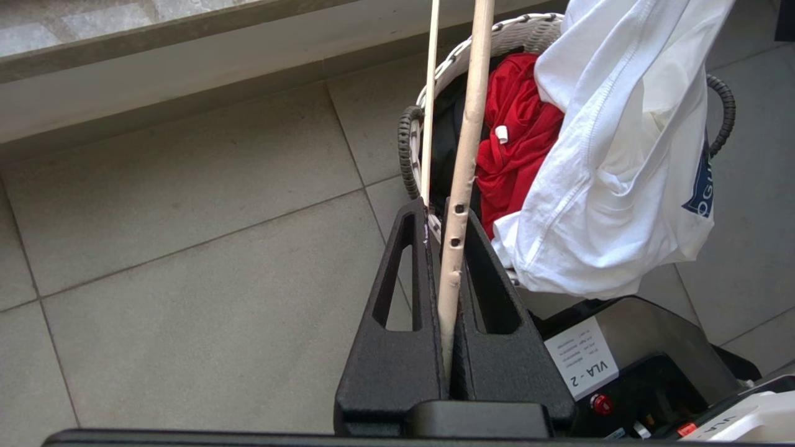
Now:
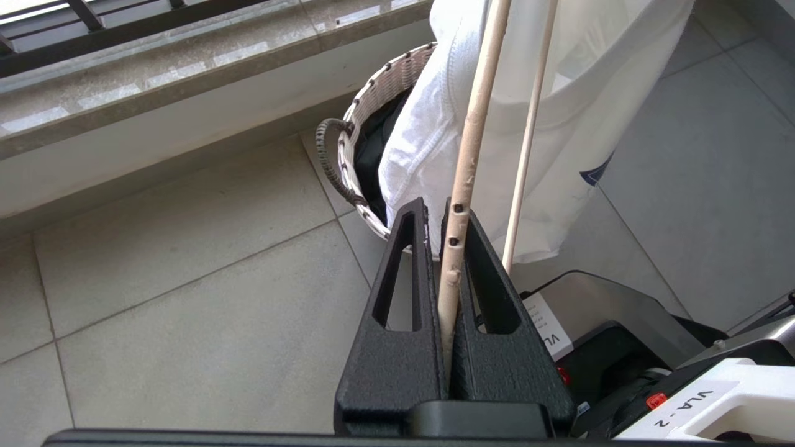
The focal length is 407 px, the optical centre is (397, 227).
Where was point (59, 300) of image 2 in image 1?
[41, 252]
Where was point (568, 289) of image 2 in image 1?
[622, 314]
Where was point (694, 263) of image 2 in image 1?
[713, 271]
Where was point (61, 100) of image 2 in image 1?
[44, 21]
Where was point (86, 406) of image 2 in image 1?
[81, 372]
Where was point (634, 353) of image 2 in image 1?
[673, 384]
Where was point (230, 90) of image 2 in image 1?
[262, 29]
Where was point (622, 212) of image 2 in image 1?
hidden
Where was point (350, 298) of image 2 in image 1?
[373, 278]
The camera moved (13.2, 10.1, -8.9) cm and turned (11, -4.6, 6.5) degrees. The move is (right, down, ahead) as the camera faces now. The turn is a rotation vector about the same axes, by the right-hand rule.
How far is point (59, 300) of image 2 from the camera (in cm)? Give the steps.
Match in image 1: (41, 252)
Lens distortion: small
Without the rotation = (41, 252) rotated by (-11, 4.6, -6.5) degrees = (92, 366)
Shift in y = 366 - 300 = 66 px
Pixels from centre = 366 - 227 = 139 px
Depth = (focal length × move down - pixels from centre × move ahead) / shift = (407 × 10.1 - 139 × (-8.9)) / 66 = (4110.7 - (-1237.1)) / 66 = 5347.8 / 66 = 81.0 cm
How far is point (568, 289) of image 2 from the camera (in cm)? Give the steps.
Match in image 1: (622, 314)
Lens distortion: small
Without the rotation = (622, 314) rotated by (-11, 4.6, -6.5) degrees = (696, 375)
Shift in x = 696 - 568 = 128 px
Pixels from centre = 696 - 397 = 299 px
Depth = (focal length × move right - pixels from centre × move ahead) / shift = (407 × 13.2 - 299 × (-8.9)) / 128 = (5372.4 - (-2661.1)) / 128 = 8033.5 / 128 = 62.8 cm
